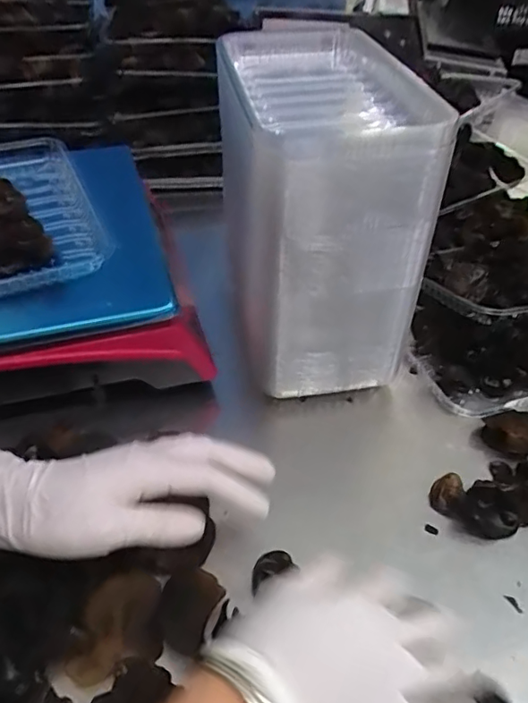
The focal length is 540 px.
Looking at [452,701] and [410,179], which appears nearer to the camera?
[452,701]

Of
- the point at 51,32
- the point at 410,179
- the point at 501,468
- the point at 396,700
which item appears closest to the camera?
the point at 396,700

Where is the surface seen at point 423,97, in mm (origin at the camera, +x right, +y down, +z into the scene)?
(111, -177, 373)

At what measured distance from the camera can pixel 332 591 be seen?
0.294m

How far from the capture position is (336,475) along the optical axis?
1.429 feet

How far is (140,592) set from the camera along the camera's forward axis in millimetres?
338

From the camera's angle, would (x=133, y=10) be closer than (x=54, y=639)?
No

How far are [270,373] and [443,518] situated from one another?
173 mm

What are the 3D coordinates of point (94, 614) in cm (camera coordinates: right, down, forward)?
(-10.3, 15.9, 32.6)

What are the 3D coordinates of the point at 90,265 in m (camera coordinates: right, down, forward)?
(-0.138, -0.069, 0.430)

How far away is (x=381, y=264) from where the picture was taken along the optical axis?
1.240 feet

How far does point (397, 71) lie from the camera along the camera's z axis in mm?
427

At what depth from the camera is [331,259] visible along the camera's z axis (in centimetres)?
37.2

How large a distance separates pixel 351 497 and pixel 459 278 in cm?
22.4

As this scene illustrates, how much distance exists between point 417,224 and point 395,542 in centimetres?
22.4

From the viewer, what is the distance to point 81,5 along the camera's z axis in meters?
0.876

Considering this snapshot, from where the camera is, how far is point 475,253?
52.0 cm

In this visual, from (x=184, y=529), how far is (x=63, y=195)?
354mm

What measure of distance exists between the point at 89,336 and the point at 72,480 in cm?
14.0

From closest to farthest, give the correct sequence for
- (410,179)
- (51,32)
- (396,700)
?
1. (396,700)
2. (410,179)
3. (51,32)

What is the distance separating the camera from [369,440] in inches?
18.07

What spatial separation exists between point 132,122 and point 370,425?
0.585 metres
